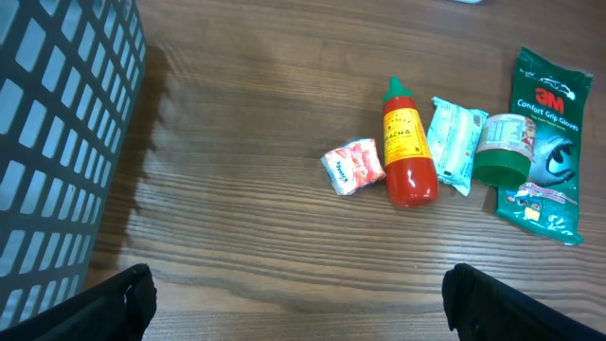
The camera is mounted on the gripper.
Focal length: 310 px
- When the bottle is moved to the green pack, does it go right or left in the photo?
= right
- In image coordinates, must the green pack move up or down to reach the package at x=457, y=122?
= up
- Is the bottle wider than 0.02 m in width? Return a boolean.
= true
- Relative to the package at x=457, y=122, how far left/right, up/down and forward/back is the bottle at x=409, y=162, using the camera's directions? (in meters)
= left 0.088; down 0.057; back 0.058
